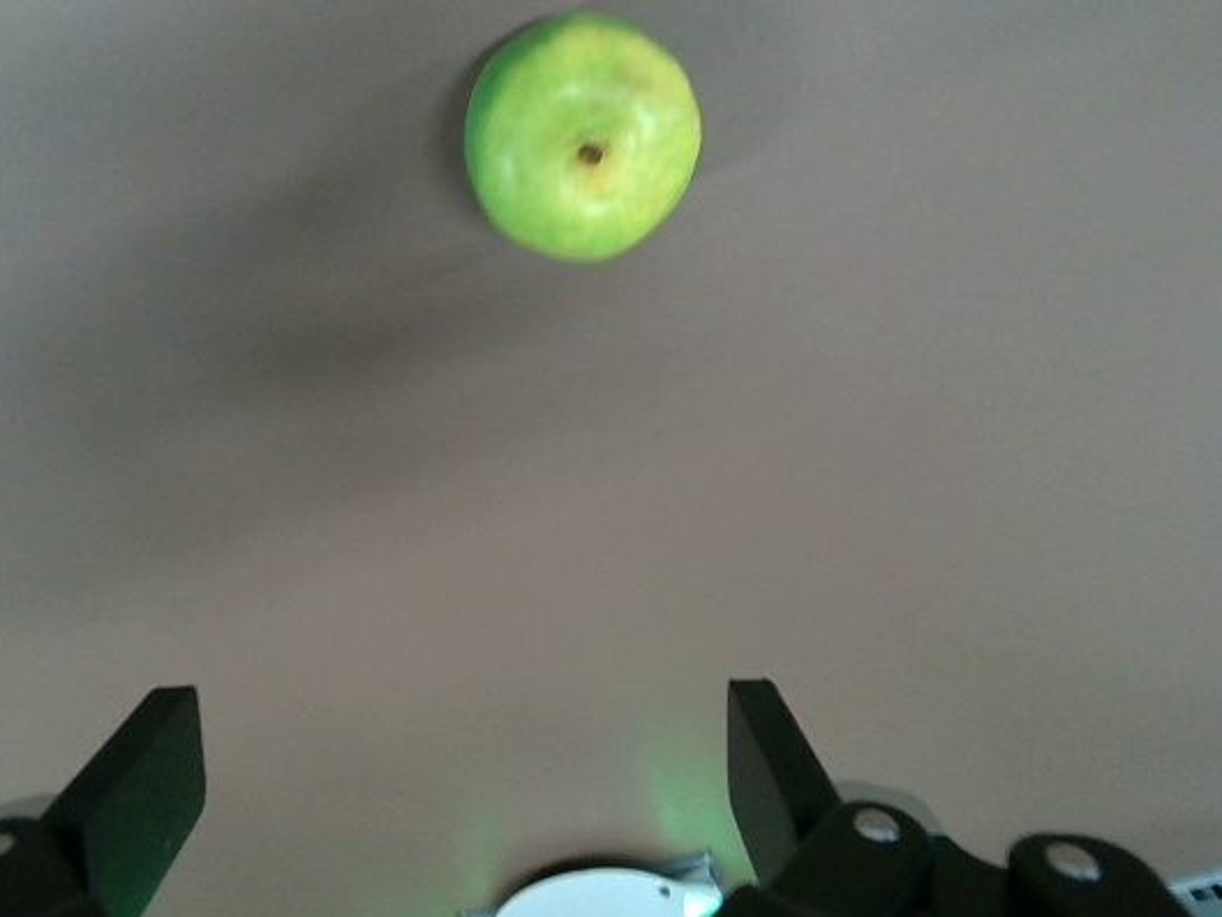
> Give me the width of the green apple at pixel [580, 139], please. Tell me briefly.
About 78 mm across.
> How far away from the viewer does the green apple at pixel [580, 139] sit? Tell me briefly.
284 mm, roughly.
